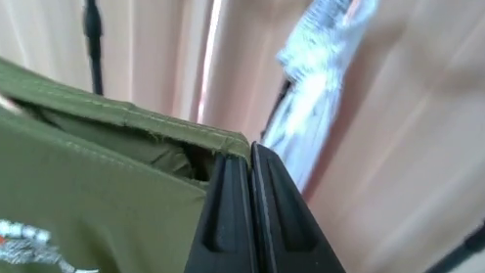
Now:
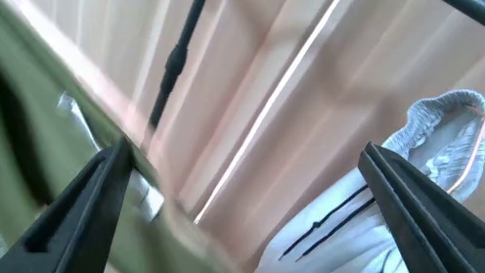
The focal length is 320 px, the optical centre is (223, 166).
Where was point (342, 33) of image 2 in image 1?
out of view
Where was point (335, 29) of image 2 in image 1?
out of view
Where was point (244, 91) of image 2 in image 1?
[181, 40]
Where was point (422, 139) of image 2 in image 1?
[334, 11]
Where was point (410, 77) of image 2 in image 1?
out of view
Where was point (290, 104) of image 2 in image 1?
[226, 36]
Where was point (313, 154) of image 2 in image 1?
[264, 79]
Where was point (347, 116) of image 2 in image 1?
[282, 29]
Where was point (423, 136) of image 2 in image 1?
[334, 8]
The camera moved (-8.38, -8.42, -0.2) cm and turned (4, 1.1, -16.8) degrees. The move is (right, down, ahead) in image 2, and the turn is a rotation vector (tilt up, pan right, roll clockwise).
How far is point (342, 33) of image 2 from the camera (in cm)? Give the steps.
In image 1: out of view, so can't triangulate
Depth: about 58.9 cm
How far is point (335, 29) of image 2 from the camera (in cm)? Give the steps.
In image 1: out of view, so can't triangulate
Depth: about 59.3 cm
